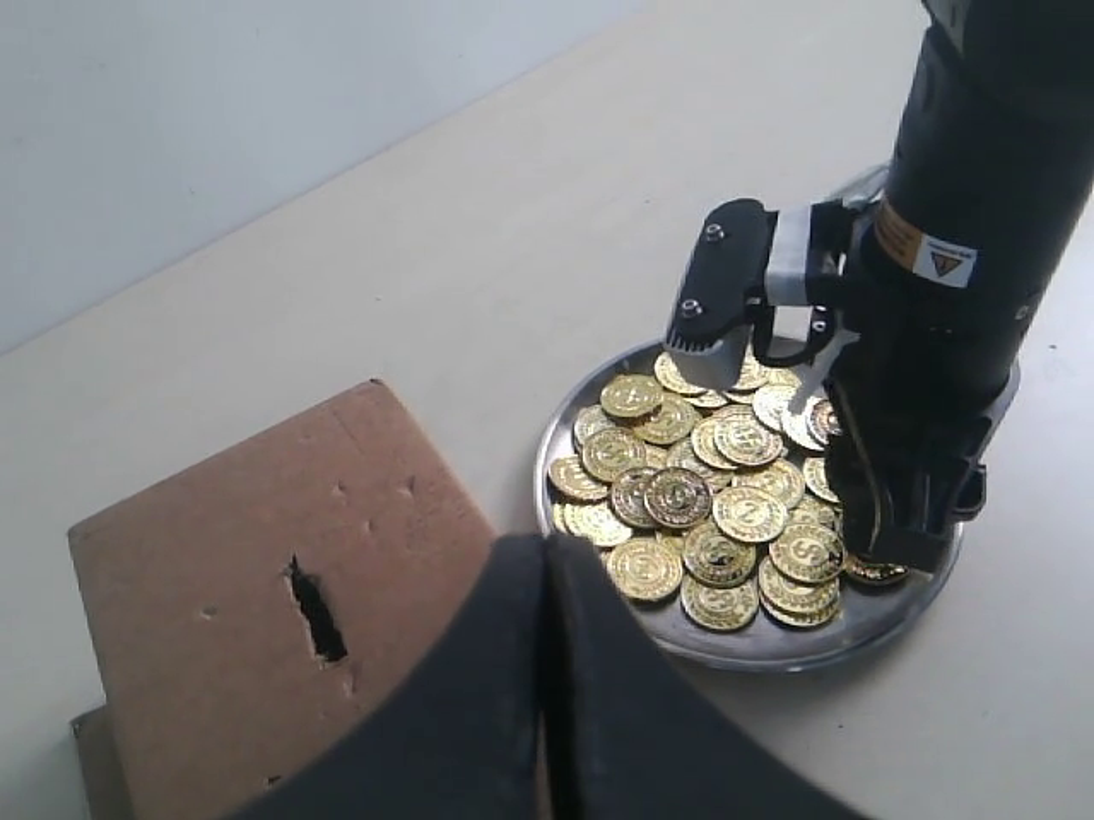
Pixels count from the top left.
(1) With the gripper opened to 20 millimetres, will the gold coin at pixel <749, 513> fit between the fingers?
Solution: nope
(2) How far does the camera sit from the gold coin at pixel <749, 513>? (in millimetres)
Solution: 411
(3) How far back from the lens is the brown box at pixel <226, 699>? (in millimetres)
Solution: 266
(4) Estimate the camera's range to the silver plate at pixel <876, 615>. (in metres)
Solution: 0.370
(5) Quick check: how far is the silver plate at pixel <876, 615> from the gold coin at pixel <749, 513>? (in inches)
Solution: 2.8
